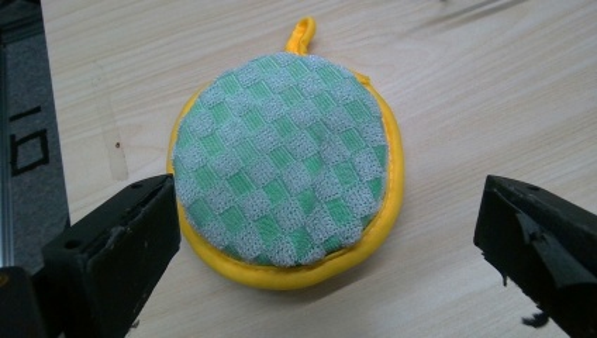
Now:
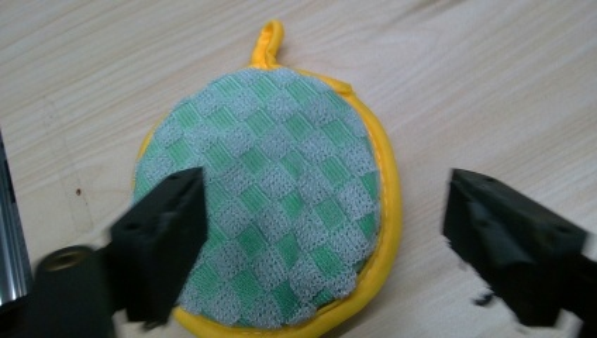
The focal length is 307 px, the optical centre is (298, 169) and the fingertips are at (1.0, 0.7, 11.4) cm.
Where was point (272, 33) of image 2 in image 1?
[306, 27]
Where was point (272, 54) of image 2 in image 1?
[304, 44]
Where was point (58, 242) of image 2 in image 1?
[95, 187]
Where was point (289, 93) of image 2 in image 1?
[318, 75]
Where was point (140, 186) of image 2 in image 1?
[183, 138]
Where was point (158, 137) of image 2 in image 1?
[203, 98]
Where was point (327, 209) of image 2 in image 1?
[343, 170]
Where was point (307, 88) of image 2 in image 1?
[334, 72]
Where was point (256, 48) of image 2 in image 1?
[291, 39]
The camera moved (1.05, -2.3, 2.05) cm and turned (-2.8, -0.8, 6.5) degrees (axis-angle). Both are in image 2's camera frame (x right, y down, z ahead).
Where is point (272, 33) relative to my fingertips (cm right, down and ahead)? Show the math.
Same point in image 1: (306, 27)
Lens distortion: small
Without the rotation = (306, 27) rotated by (2.8, 0.8, -6.5) degrees = (293, 8)
Disparity in y = 8 - 33 = -25 px
Pixels from centre = 8 - 169 = -161 px
Depth = (focal length * move down - pixels from centre * move ahead) / disparity = (307 * (-2.3) - (-161) * 2.05) / (-25) = (-706.1 - (-330.05)) / (-25) = -376.05 / (-25) = 15.0 cm
Right of the camera = (x - centre x) * depth / focal length = (272 - 298) * 15.0 / 307 = -1.3 cm
Down from the camera = (y - centre y) * depth / focal length = (33 - 169) * 15.0 / 307 = -6.6 cm
From the fingertips = (right, down, depth) - fingertips = (-1.3, -6.6, 15.0) - (1.0, 0.7, 11.4) = (-2.3, -7.3, 3.6) cm
Between the fingers? no
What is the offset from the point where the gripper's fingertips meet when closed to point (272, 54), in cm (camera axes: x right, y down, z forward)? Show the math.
Same point in image 1: (304, 44)
Lens distortion: small
Without the rotation = (304, 44) rotated by (2.8, 0.8, -6.5) degrees = (293, 26)
Disparity in y = 26 - 54 = -28 px
Pixels from centre = 26 - 169 = -143 px
Depth = (focal length * move down - pixels from centre * move ahead) / disparity = (307 * (-2.3) - (-143) * 2.05) / (-28) = (-706.1 - (-293.15)) / (-28) = -412.95 / (-28) = 14.7 cm
Right of the camera = (x - centre x) * depth / focal length = (272 - 298) * 14.7 / 307 = -1.2 cm
Down from the camera = (y - centre y) * depth / focal length = (54 - 169) * 14.7 / 307 = -5.5 cm
From the fingertips = (right, down, depth) - fingertips = (-1.2, -5.5, 14.7) - (1.0, 0.7, 11.4) = (-2.2, -6.2, 3.3) cm
Between the fingers? no
